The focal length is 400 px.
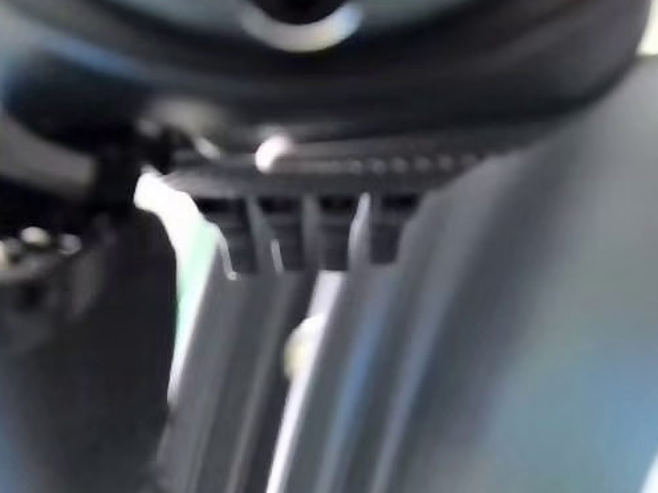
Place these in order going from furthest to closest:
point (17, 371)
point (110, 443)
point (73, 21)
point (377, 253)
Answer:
point (377, 253), point (110, 443), point (17, 371), point (73, 21)

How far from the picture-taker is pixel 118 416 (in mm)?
93

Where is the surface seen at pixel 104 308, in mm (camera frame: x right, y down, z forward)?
(-44, 12, 77)

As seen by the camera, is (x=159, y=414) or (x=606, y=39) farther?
(x=159, y=414)

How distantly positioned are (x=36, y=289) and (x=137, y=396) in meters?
0.042

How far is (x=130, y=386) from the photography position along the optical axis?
9.1 centimetres

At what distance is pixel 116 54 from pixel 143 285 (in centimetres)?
5.0

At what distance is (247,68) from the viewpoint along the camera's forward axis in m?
0.049

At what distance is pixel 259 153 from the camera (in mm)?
64

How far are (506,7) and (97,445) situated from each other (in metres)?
0.112

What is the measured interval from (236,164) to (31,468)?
79mm

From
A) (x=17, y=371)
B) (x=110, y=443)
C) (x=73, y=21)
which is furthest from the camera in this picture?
(x=110, y=443)

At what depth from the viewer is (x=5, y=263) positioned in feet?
0.207

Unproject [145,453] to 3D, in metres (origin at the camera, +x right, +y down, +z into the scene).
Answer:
(-0.050, 0.056, 0.103)

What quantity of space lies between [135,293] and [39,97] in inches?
1.66

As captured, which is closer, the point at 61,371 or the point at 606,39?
the point at 606,39

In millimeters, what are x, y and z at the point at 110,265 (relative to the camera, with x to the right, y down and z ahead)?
(-40, 4, 74)

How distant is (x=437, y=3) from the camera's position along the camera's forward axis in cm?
4.5

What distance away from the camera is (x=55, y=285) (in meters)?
0.066

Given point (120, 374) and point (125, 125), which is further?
point (120, 374)

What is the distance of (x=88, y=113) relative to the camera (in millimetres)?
54

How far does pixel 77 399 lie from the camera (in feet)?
0.267
